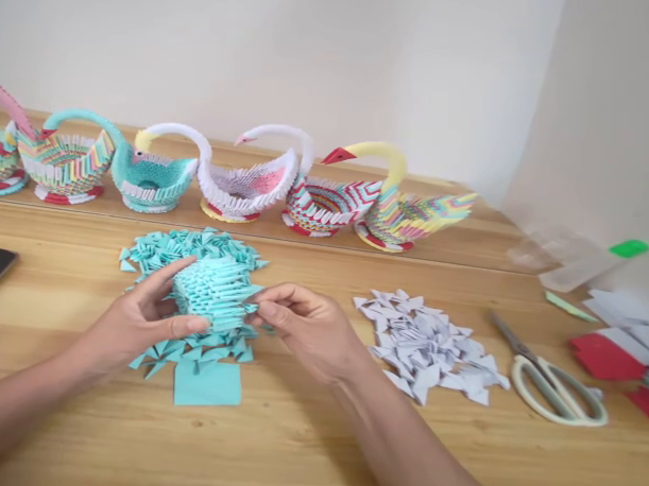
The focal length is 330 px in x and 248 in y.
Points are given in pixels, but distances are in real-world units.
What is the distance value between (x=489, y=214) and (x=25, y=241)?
0.922 meters

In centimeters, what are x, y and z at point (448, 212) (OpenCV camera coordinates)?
(17.9, -6.6, 61.7)

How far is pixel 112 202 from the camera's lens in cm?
44.0

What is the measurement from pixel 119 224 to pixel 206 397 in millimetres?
300

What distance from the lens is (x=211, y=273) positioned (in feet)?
0.877

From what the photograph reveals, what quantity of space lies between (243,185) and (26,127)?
33.9 centimetres

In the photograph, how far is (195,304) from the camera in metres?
0.256

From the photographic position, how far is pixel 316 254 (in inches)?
22.57

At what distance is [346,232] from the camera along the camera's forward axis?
63.7 cm

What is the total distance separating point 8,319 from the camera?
10.20 inches

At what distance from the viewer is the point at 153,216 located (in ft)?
1.485

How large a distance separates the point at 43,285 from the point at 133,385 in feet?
0.568

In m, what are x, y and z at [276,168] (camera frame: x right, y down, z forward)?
(-0.069, -0.154, 0.519)

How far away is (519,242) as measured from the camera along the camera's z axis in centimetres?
79.3

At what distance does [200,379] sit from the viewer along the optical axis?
315mm

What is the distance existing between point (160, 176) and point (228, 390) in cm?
39.2

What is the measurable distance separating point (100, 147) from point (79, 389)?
35.9 cm

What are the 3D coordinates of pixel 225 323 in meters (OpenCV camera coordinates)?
(-0.078, 0.088, 0.270)
